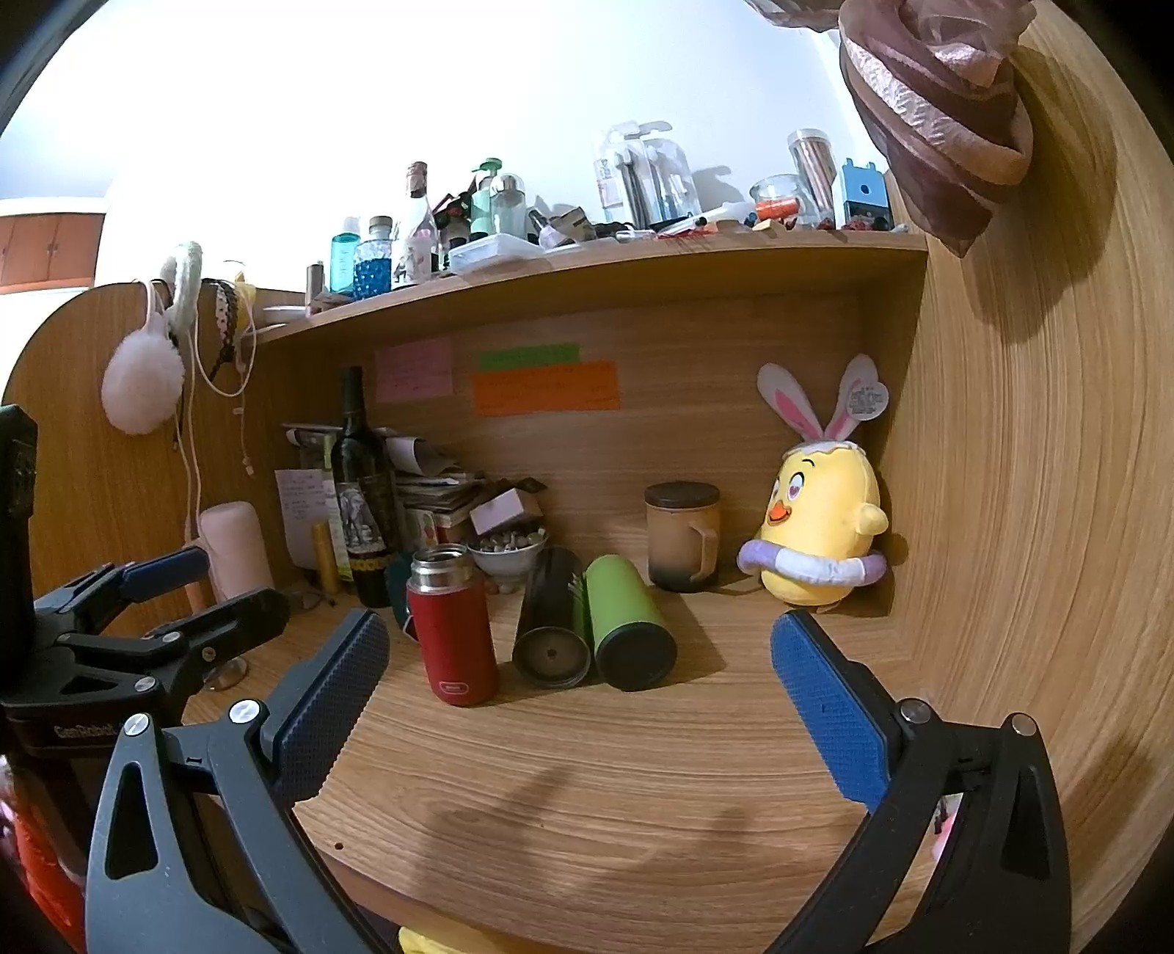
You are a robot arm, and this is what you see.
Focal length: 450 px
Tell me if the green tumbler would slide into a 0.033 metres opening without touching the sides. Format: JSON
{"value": false}

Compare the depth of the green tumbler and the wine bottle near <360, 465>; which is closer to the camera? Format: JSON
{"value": "green tumbler"}

